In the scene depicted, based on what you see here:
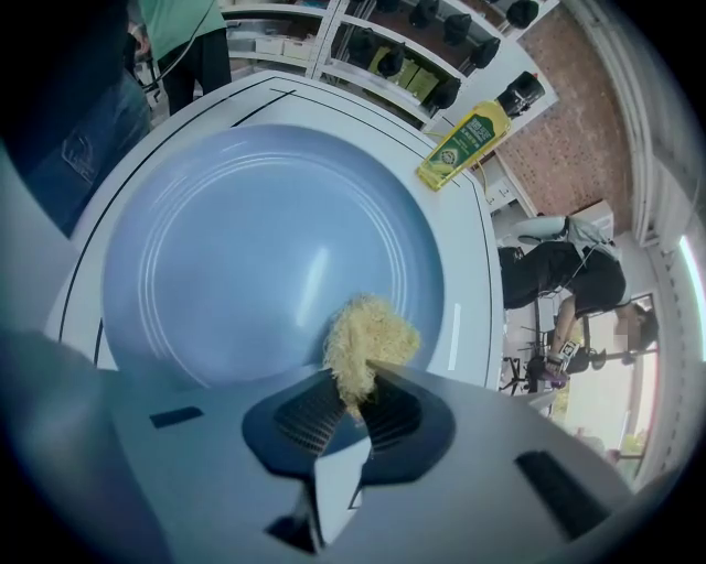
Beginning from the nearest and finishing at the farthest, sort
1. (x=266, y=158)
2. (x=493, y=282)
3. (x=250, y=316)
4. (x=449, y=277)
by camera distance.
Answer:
(x=250, y=316) < (x=266, y=158) < (x=449, y=277) < (x=493, y=282)

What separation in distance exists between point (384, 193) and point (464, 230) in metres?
0.169

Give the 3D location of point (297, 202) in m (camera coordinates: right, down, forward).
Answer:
(-0.048, -0.066, 0.133)

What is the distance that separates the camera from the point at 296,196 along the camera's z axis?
0.437ft

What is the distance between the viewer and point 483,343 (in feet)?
0.608

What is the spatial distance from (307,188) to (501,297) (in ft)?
1.089

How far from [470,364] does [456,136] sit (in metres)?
0.282

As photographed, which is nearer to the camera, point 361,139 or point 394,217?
point 394,217

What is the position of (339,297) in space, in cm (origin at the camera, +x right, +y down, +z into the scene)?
(-1.0, 1.5, 12.6)

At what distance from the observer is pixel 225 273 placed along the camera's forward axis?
0.100 metres

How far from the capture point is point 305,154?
0.133 meters

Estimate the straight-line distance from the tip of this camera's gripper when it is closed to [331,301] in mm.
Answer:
40

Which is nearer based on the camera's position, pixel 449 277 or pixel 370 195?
pixel 370 195

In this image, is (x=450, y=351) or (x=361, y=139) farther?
(x=361, y=139)

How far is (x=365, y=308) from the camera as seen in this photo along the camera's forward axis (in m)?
0.121

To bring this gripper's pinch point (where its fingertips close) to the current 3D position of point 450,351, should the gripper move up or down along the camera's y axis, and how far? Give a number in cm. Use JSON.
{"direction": "down", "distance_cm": 2.9}

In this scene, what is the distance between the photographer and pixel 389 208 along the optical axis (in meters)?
0.151

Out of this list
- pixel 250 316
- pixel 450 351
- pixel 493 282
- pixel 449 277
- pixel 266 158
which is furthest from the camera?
pixel 493 282

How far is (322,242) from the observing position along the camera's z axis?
0.133 m

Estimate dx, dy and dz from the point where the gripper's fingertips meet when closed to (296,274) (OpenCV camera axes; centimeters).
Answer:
(-3.5, -5.5, 1.3)

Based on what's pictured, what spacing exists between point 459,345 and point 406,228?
14.7 cm

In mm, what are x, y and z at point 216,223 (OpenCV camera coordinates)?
(-105, -42, 104)

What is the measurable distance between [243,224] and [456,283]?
0.762 ft

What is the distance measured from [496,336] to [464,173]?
0.366m

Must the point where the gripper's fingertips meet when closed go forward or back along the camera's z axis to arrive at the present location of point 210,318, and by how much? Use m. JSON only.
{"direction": "back", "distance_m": 0.018}

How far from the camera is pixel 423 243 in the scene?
0.461ft

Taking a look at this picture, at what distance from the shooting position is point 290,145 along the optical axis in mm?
125
